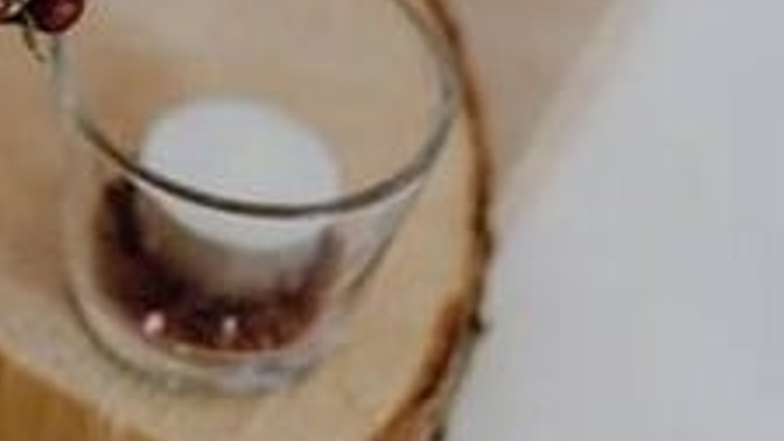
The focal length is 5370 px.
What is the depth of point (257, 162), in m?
0.983
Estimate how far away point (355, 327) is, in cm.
97.5
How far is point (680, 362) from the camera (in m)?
1.024
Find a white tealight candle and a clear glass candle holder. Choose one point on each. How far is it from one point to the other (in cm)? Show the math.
White tealight candle: at (239, 176), depth ≈ 97.9 cm
Clear glass candle holder: at (239, 152), depth ≈ 98.6 cm
Gap across the image ≈ 0.4 cm
Depth gap = 98.6 - 97.9 = 0.7 cm
Distance = √(gap across the image² + depth gap²) = √(0.4² + 0.7²) = 0.8 cm
